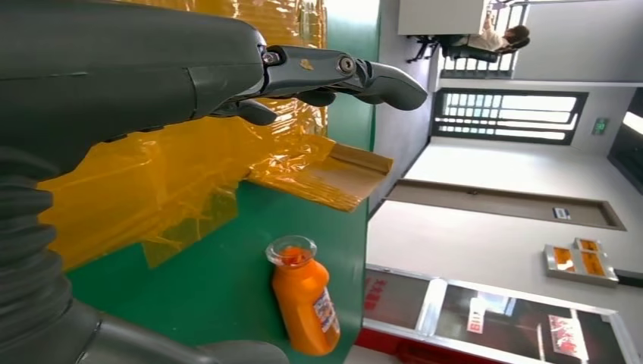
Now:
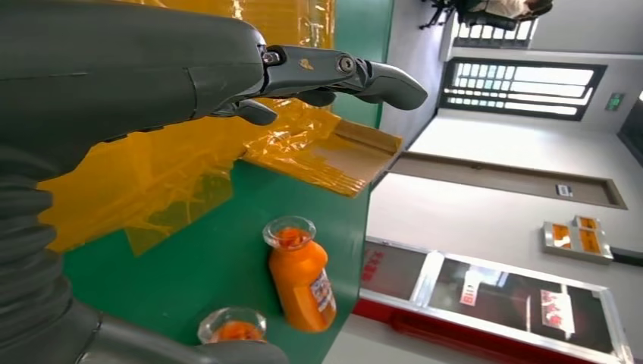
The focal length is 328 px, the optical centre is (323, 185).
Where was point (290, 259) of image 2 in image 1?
[292, 278]
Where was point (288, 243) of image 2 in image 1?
[291, 260]
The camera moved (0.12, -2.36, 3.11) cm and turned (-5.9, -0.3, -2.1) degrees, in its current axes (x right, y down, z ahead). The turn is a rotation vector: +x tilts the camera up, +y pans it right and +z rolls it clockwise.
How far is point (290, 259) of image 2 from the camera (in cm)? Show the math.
In image 1: (292, 278)
Lens distortion: small
Corrected for the turn = (292, 278) rotated by (5.9, 0.3, 2.1) degrees = (292, 241)
Parallax in y = 241 - 259 = -18 px
Pixels from centre = 241 - 185 = 56 px
Depth = (focal length * move down - pixels from centre * move ahead) / parallax = (328 * (-2.36) - 56 * 3.11) / (-18) = (-774.08 - 174.16) / (-18) = -948.24 / (-18) = 52.7 cm
